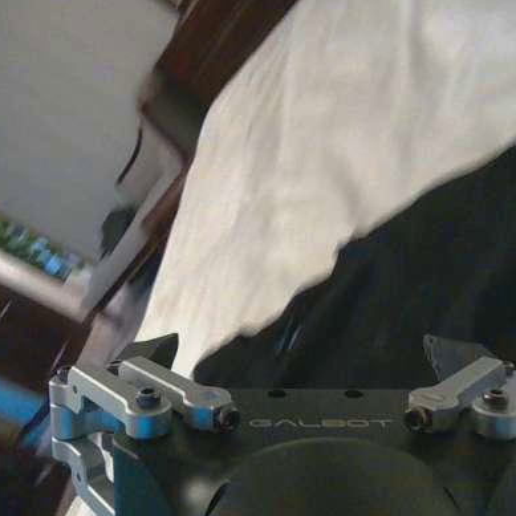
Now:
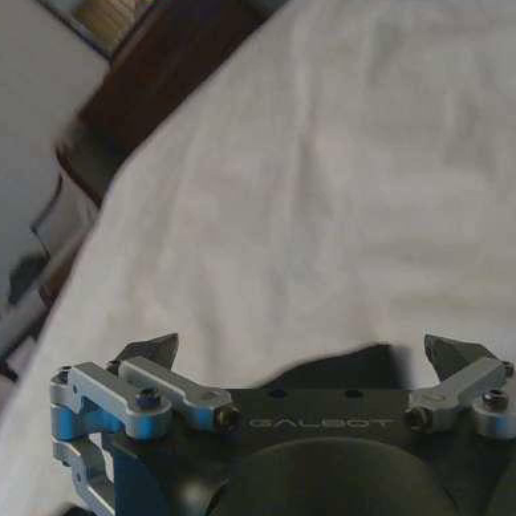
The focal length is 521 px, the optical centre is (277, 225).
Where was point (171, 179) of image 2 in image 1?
[272, 97]
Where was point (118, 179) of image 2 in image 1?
[209, 115]
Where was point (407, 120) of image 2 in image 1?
out of view
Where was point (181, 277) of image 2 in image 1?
[306, 161]
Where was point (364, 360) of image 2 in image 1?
[496, 162]
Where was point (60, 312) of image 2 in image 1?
[179, 226]
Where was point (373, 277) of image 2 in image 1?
[496, 109]
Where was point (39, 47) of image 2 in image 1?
[111, 5]
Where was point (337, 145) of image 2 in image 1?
[446, 24]
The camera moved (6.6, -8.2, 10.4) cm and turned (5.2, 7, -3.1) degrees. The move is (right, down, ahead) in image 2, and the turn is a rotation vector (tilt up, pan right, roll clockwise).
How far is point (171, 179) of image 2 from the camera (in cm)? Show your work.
Match in image 1: (272, 97)
Lens distortion: small
With the camera's turn undone = (272, 97) rotated by (-5.2, -7, 3.1) degrees = (214, 144)
Parallax in x = 214 − 171 = 43 px
Pixels from centre = 214 − 277 = -63 px
Depth = (focal length × move right − pixels from centre × move ahead) ÷ parallax = (521 × 6.6 − (-63) × 10.4) ÷ 43 = (3438.6 − (-655.2)) ÷ 43 = 4093.8 ÷ 43 = 95.2 cm
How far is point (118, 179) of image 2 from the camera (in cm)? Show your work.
Match in image 1: (209, 115)
Lens distortion: small
With the camera's turn undone = (209, 115) rotated by (-5.2, -7, 3.1) degrees = (149, 156)
Parallax in x = 149 − 118 = 31 px
Pixels from centre = 149 − 277 = -128 px
Depth = (focal length × move right − pixels from centre × move ahead) ÷ parallax = (521 × 6.6 − (-128) × 10.4) ÷ 31 = (3438.6 − (-1331.2)) ÷ 31 = 4769.8 ÷ 31 = 153.9 cm
